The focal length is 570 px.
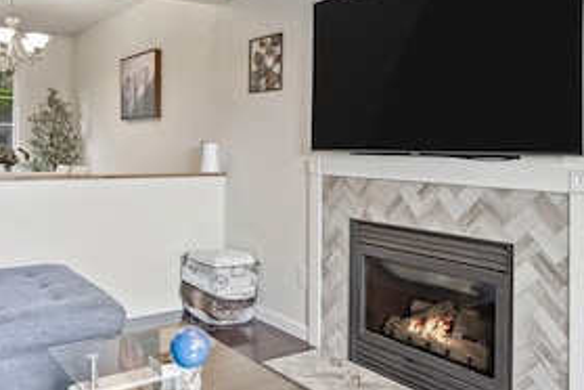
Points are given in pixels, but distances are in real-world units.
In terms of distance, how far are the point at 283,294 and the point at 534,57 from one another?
2.05m

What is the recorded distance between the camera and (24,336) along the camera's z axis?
7.40 feet

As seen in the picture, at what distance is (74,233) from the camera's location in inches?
135

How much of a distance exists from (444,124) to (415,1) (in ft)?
1.87

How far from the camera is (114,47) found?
575 centimetres

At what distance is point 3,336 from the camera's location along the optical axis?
221 cm

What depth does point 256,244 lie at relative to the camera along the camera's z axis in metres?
3.73

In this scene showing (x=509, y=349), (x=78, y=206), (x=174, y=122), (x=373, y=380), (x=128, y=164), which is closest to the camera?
(x=509, y=349)

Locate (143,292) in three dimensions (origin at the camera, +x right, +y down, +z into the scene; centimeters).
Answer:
(-97, 62, 372)

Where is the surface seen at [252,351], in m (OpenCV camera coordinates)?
(-0.23, 0.83, 3.19)

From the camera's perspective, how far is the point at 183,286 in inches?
152

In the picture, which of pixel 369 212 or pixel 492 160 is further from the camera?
pixel 369 212

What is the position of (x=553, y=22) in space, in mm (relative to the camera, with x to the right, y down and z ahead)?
(914, -613, 2019)

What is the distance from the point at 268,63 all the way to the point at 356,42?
85cm

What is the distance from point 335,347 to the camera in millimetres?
3120

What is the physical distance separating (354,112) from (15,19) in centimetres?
444

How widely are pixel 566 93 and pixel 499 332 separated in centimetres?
97

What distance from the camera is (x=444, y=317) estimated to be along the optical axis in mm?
2703

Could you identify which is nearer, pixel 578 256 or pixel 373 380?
pixel 578 256

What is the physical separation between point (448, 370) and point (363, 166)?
1000 millimetres

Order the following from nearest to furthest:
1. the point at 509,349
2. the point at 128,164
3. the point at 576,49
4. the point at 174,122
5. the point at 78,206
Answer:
the point at 576,49, the point at 509,349, the point at 78,206, the point at 174,122, the point at 128,164

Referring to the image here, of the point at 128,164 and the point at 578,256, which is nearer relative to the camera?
the point at 578,256

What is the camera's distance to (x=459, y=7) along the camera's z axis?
231 centimetres
